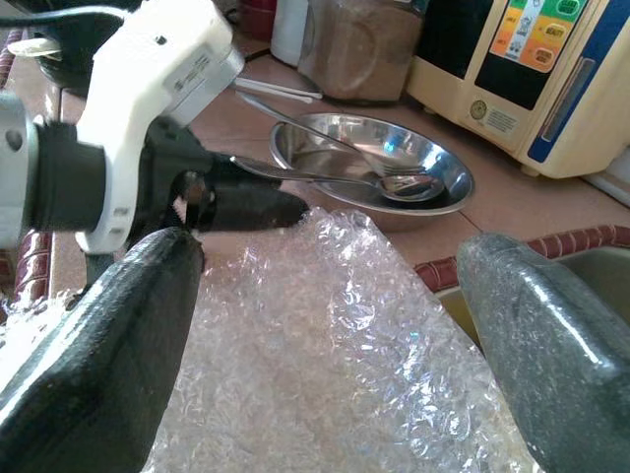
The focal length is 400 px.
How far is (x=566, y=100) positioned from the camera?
33.2cm

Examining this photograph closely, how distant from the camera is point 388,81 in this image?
46.8 centimetres

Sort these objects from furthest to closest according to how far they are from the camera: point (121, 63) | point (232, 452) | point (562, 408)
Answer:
1. point (121, 63)
2. point (232, 452)
3. point (562, 408)

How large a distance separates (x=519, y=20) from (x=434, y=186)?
0.183 metres

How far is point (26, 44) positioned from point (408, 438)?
42.2 centimetres

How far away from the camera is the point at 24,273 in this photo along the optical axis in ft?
0.667

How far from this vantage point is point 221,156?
0.202m

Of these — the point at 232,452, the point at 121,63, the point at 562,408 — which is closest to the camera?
the point at 562,408

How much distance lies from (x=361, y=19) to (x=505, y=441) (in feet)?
1.356

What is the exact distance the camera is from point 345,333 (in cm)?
15.5

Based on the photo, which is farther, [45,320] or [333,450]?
[45,320]

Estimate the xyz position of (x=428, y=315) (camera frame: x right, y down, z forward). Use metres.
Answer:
(0.046, 0.034, 0.156)

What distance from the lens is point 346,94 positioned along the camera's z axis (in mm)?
462

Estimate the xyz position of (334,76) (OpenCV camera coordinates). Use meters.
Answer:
(0.026, -0.177, 0.454)

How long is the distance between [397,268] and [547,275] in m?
0.106

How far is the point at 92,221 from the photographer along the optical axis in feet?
0.541

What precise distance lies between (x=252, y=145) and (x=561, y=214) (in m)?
0.288

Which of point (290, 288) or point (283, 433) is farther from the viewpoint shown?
point (290, 288)

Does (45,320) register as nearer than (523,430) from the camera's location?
No

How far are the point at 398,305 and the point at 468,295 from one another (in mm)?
70

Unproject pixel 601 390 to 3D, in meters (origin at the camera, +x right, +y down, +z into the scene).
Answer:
(0.041, 0.023, 0.055)

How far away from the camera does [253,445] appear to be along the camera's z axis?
12.6 centimetres

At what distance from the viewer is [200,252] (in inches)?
3.92
